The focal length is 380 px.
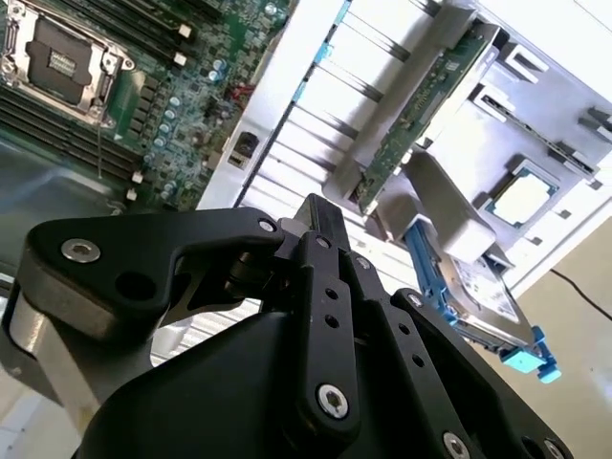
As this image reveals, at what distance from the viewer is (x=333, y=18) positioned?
0.16 metres

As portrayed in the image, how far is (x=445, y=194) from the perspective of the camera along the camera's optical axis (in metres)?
0.29

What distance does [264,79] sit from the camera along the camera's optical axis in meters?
0.17

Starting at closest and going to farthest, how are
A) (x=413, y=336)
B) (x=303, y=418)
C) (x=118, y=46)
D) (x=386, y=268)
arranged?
(x=303, y=418) < (x=413, y=336) < (x=118, y=46) < (x=386, y=268)

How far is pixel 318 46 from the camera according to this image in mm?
164

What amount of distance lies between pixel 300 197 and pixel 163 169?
0.14 meters

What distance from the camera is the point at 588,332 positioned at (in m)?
1.71

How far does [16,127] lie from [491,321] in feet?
1.42

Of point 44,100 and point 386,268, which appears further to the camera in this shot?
point 386,268

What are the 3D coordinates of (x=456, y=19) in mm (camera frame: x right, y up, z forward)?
(115, 159, 285)

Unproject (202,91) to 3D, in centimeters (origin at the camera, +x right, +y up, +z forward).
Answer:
(-8.6, 11.6, 31.7)

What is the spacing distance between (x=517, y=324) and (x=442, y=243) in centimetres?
12.1

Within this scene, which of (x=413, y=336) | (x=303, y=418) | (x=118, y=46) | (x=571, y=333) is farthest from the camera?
(x=571, y=333)

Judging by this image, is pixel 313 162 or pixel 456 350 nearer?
pixel 456 350

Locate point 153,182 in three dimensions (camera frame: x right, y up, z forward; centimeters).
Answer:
(-14.5, 4.4, 36.0)

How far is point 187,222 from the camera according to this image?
9.4 cm

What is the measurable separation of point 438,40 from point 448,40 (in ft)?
0.06

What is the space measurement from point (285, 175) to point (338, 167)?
0.05 meters

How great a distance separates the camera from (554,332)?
5.584ft

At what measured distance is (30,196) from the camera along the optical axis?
0.31 m

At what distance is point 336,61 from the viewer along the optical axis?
0.33m

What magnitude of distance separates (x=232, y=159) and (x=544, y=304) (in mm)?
1815

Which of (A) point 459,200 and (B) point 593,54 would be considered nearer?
(A) point 459,200
